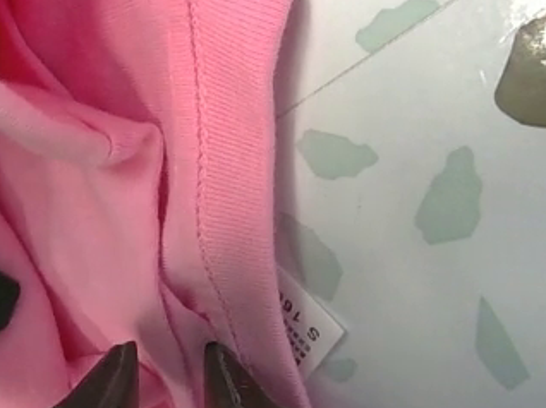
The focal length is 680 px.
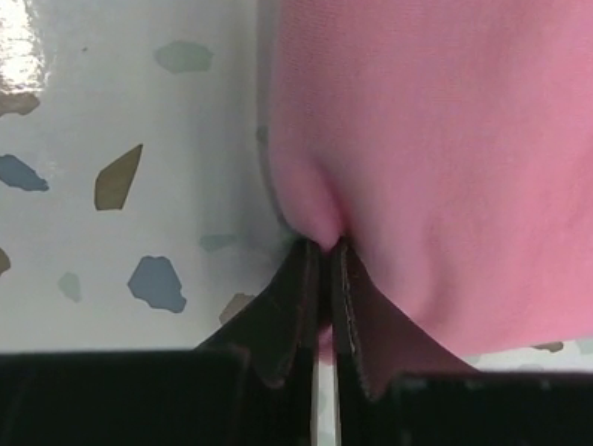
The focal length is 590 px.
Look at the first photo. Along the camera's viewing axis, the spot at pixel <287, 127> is 11.8 cm out.
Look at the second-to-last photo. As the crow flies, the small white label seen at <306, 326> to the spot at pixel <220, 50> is 5.3 cm.
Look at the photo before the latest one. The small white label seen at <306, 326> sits 13.0 cm from the camera.
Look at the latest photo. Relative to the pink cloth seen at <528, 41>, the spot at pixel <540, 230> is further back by 2.8 cm.
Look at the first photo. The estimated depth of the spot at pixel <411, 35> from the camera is 10.0 cm.
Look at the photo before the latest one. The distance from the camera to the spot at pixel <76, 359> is 17.0 cm.
